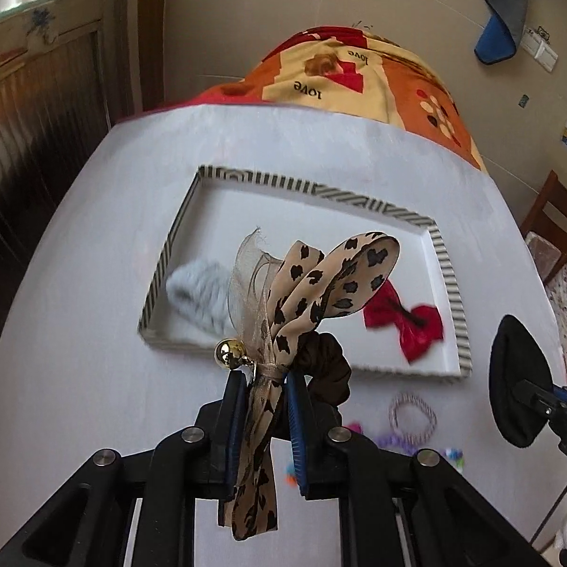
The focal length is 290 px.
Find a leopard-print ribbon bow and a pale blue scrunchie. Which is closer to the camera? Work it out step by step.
Leopard-print ribbon bow: pixel (276, 303), depth: about 12.4 cm
Pale blue scrunchie: pixel (197, 286), depth: about 23.7 cm
Depths: 12.4 < 23.7
Closer to the camera: leopard-print ribbon bow
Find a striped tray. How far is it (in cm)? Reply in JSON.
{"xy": [226, 203], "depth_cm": 34.3}
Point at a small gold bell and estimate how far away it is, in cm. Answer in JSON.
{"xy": [231, 357], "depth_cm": 12.3}
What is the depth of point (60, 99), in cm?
31.2
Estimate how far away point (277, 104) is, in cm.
38.6
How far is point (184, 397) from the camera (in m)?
0.23
